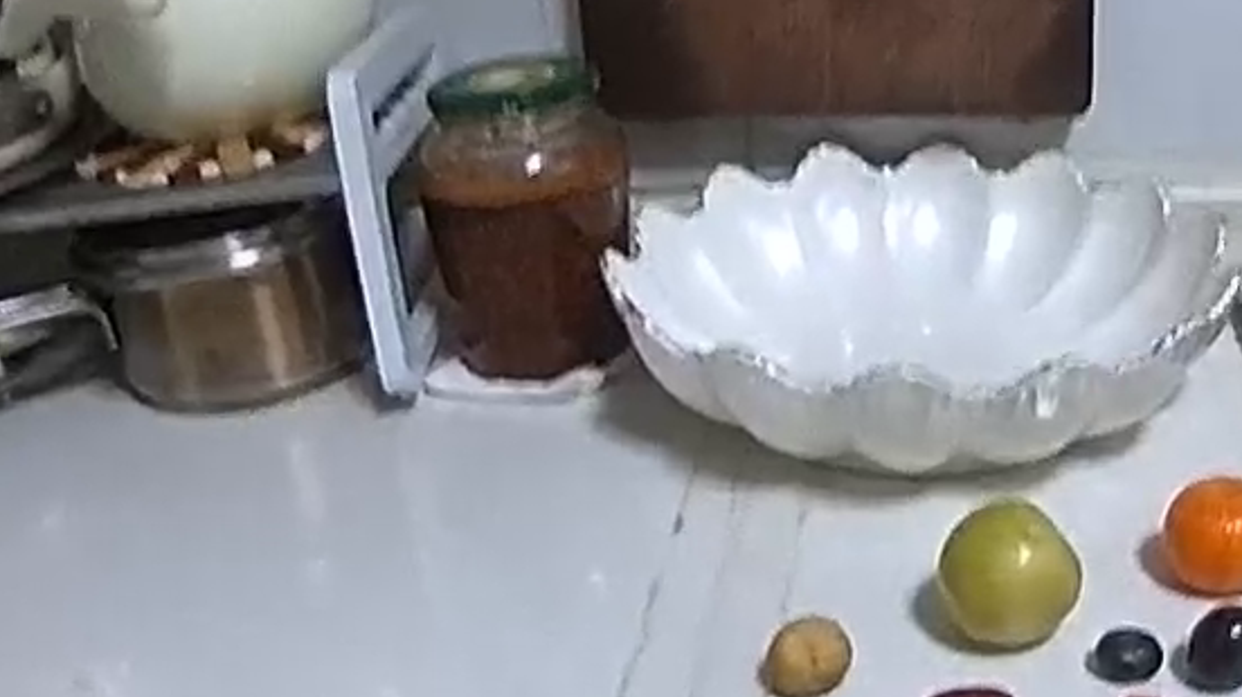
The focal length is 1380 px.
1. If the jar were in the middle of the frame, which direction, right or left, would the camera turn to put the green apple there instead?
Right
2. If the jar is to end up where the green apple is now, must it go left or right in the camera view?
Right
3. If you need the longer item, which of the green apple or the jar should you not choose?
The green apple
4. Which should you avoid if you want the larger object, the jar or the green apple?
The green apple
